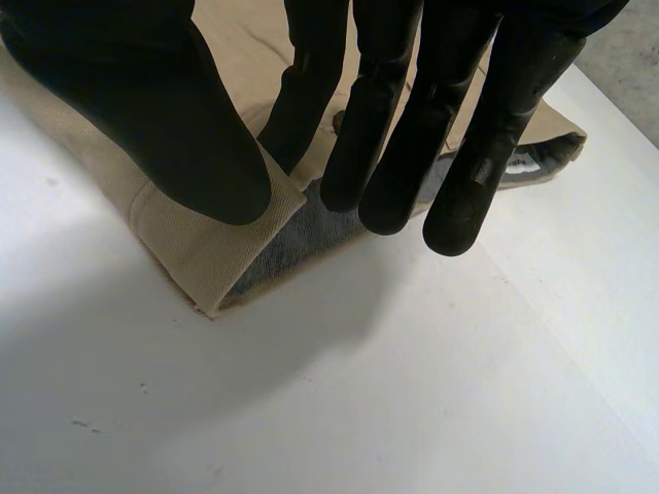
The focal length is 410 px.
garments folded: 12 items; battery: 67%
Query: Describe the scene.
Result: A black robotic hand with its fingers pointing down is over a tan garment with a dark grey lining. The garment lies on a white surface that has a few small dark marks. A patch of grey shows in the top right corner.
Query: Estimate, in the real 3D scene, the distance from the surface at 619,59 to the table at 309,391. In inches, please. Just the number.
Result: 27.3
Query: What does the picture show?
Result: A black robotic hand reaches over a tan garment with a dark lining on a white table.
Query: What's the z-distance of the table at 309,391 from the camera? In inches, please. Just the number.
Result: 5.7
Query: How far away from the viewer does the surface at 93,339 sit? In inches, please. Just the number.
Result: 4.9
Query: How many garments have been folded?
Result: 12 items have been folded.
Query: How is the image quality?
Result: Slightly soft and grainy, but clear enough
